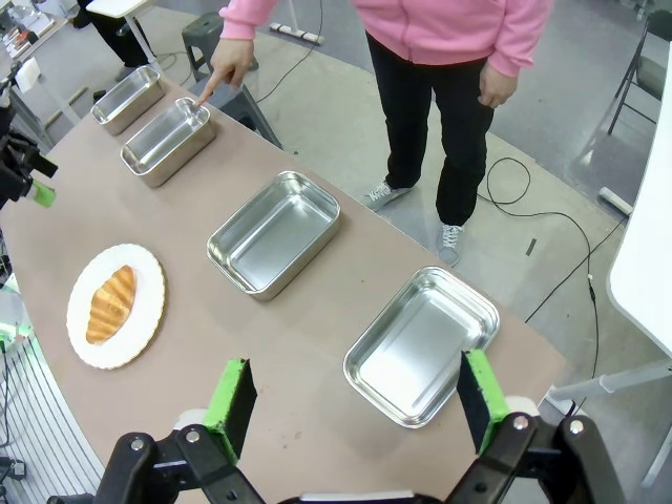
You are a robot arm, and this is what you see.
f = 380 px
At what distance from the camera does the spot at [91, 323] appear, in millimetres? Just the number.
532
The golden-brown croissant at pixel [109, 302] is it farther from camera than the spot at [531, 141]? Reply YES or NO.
NO.
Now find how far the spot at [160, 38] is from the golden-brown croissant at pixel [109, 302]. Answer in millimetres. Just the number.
3302
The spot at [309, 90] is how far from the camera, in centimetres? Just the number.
207.5
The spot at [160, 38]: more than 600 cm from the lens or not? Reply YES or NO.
NO.
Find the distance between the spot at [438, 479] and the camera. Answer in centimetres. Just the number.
41.1
